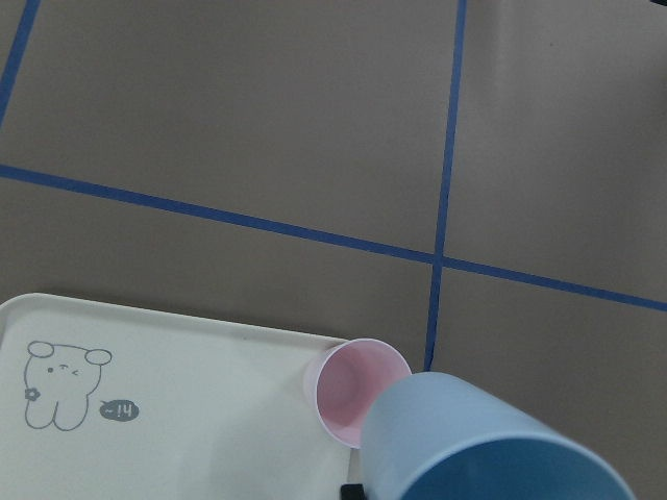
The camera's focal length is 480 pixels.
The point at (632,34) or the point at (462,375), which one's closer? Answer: the point at (462,375)
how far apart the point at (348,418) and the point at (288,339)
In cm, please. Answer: 8.6 cm
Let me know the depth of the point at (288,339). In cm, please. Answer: 41.9 cm
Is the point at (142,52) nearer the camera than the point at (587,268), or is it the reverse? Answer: the point at (142,52)
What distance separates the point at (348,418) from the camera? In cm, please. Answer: 41.7 cm
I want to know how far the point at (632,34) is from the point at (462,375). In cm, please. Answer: 48.8 cm
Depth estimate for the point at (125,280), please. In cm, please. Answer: 39.5 cm
